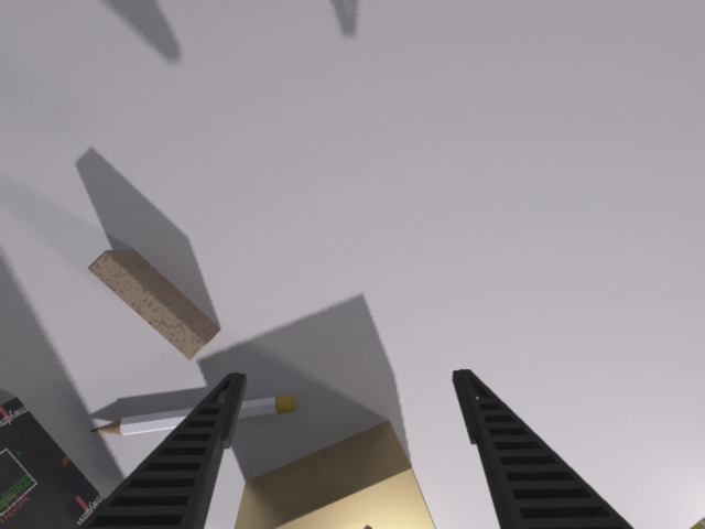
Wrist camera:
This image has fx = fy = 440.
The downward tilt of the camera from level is 83°.
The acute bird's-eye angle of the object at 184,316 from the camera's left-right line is 45°.
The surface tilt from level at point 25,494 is 90°.
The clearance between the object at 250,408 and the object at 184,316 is 3.3 cm.
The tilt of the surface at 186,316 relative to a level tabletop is 89°.
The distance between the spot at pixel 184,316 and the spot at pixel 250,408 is 6.4 cm.
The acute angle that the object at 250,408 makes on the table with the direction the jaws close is 5°.
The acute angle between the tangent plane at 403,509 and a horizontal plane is 0°.
